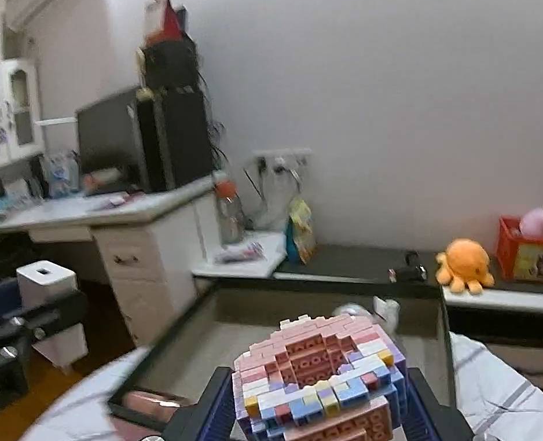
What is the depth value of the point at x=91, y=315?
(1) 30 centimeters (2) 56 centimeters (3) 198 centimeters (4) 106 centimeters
(3) 198 centimeters

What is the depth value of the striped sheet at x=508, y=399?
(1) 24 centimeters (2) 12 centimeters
(1) 24 centimeters

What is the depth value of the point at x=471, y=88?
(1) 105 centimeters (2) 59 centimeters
(1) 105 centimeters

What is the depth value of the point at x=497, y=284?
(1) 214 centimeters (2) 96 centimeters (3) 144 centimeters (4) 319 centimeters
(2) 96 centimeters

